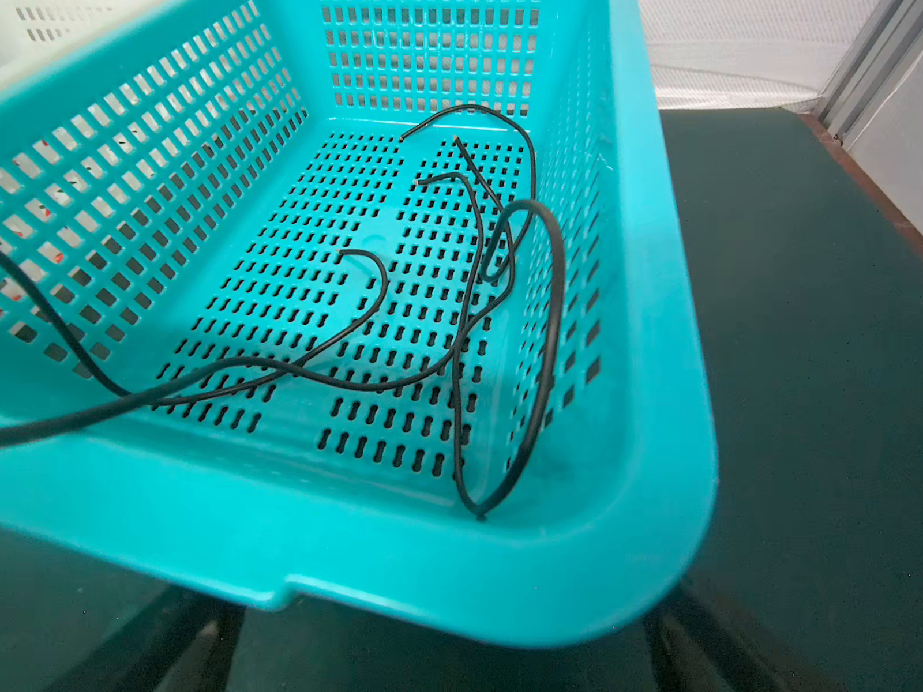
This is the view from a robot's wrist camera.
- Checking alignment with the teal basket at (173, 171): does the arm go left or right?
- I'd say left.
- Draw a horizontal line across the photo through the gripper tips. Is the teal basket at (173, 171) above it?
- Yes.
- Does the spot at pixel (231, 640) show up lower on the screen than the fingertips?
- Yes.
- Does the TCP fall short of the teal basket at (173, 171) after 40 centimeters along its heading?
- no
